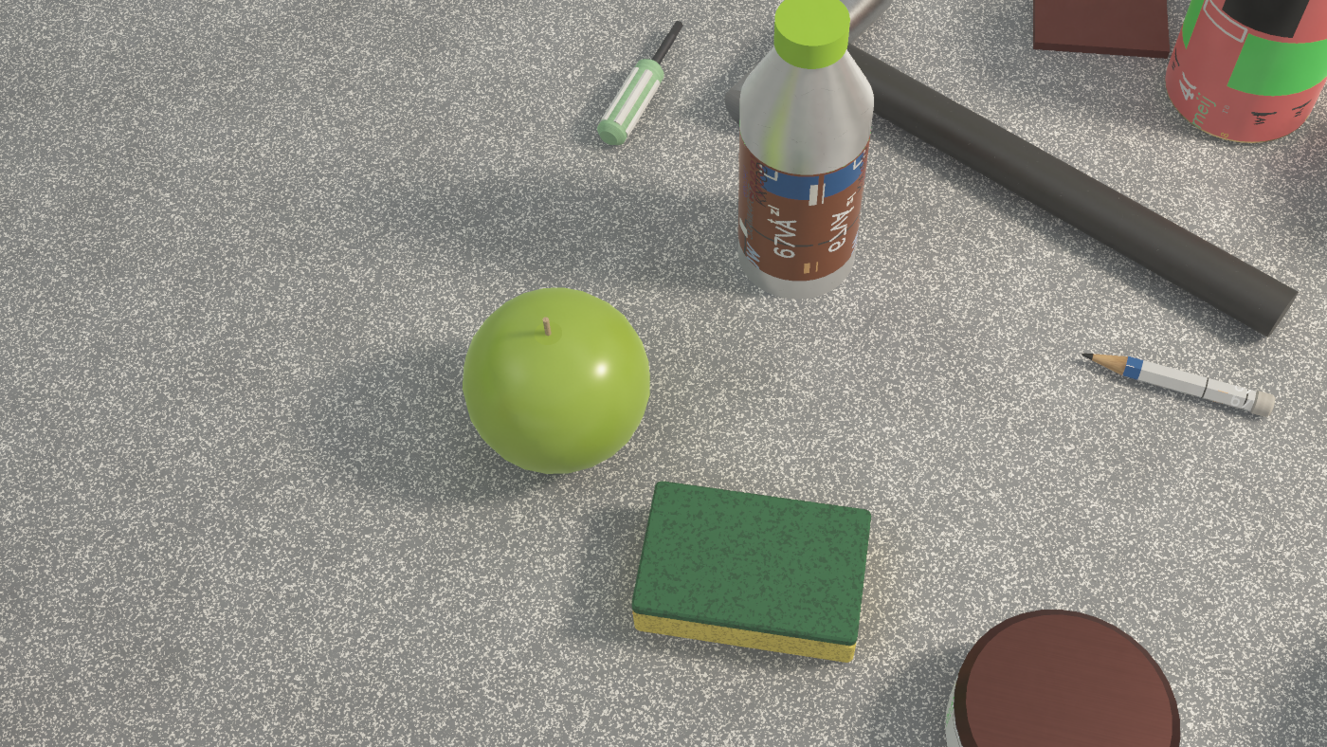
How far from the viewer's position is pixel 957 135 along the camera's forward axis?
0.734 metres

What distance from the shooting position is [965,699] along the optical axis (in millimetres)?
569

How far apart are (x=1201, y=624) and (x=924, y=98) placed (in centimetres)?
28.7

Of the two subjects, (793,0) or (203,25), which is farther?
(203,25)

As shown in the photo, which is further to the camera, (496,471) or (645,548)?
(496,471)

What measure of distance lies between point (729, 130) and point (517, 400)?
229 mm

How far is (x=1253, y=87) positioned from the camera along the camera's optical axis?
0.716 m

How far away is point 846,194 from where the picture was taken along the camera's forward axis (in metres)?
0.655

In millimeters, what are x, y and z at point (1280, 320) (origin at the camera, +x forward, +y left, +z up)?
(689, -285, 24)

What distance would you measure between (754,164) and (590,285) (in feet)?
0.383

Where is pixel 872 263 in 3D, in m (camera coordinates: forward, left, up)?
(0.722, -0.101, 0.053)

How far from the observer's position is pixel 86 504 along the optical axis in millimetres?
666

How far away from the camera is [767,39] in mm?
802

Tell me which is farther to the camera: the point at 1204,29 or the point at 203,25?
the point at 203,25

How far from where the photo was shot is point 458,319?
71.2 cm

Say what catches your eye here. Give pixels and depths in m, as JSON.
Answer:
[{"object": "hammer", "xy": [1062, 189], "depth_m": 0.712}, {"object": "pencil", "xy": [1188, 383], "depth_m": 0.669}]

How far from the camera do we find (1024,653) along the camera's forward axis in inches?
22.74

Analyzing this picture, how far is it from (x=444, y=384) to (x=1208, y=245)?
1.183 feet
